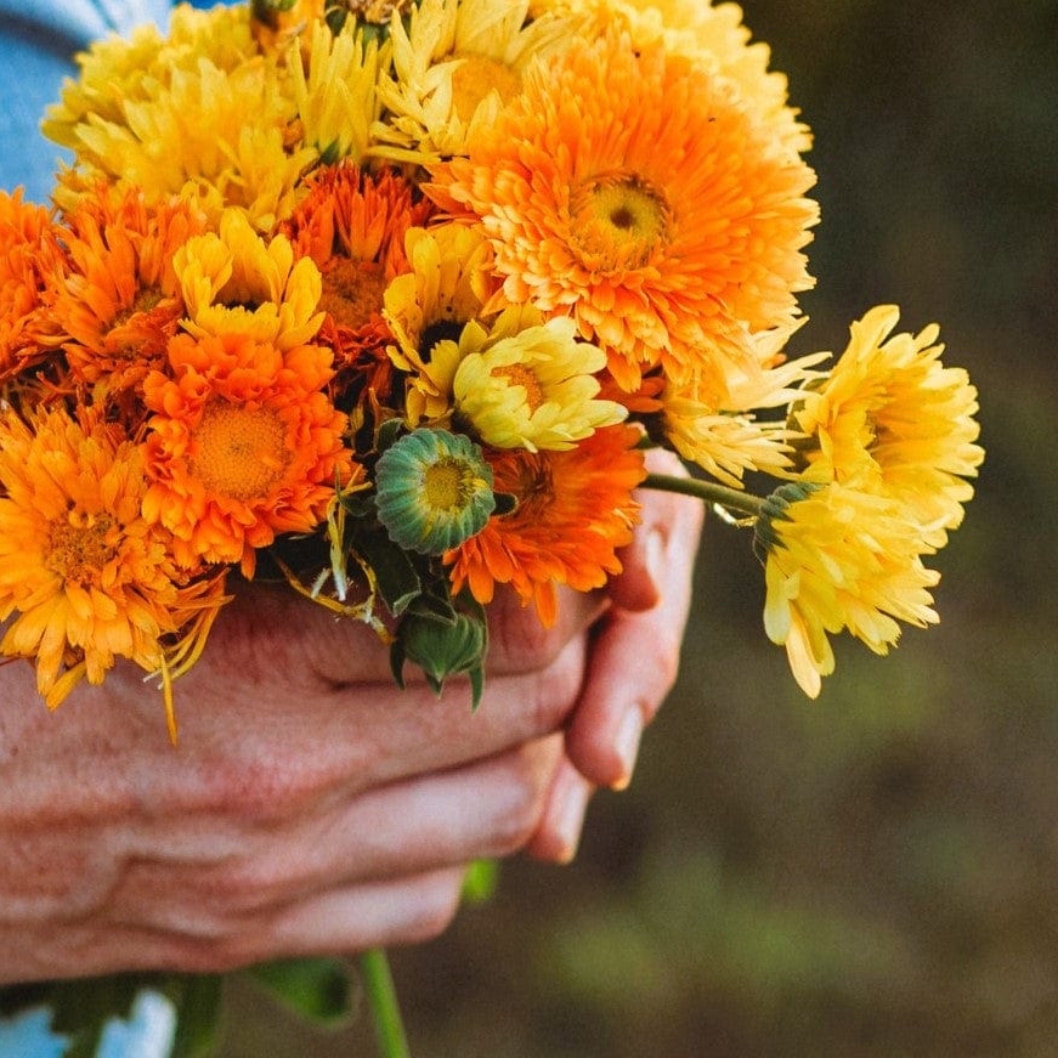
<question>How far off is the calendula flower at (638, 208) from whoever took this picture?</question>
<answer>0.420 meters</answer>
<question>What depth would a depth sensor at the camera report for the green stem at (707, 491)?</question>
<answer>0.443 meters</answer>
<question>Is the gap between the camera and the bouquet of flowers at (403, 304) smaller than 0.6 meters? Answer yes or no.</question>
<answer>Yes</answer>
